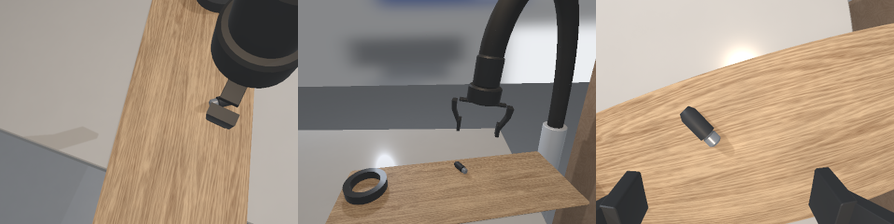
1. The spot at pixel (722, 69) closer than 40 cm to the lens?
yes
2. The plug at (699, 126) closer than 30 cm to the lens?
yes
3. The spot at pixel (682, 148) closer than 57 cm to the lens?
yes
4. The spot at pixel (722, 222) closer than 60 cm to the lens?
yes
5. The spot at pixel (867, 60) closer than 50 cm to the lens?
yes
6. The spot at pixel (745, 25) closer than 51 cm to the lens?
yes
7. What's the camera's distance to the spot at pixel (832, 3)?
20.0 cm
